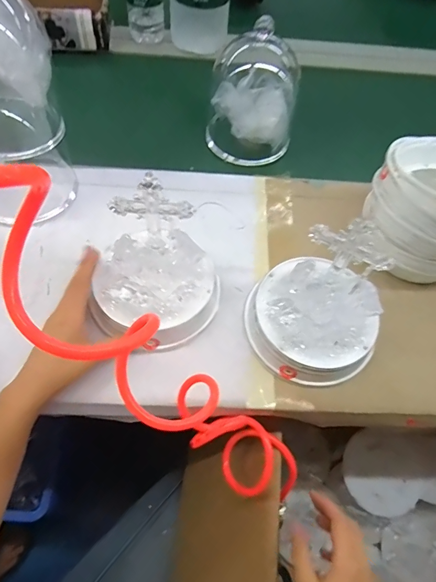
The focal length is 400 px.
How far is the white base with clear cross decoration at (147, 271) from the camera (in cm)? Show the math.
Edges: (150, 171), (150, 350)
Actual size ≈ 18.5 cm
Size in pixels = 350 − 171 = 179 px
Depth = focal length × actual size ÷ size in pixels = 400 × 18.5 ÷ 179 = 41.3 cm
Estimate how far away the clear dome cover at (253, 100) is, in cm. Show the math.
Edges: (263, 15), (245, 166)
Actual size ≈ 22.3 cm
Size in pixels = √((263 − 245)² + (166 − 15)²) = 152 px
Depth = focal length × actual size ÷ size in pixels = 400 × 22.3 ÷ 152 = 58.7 cm
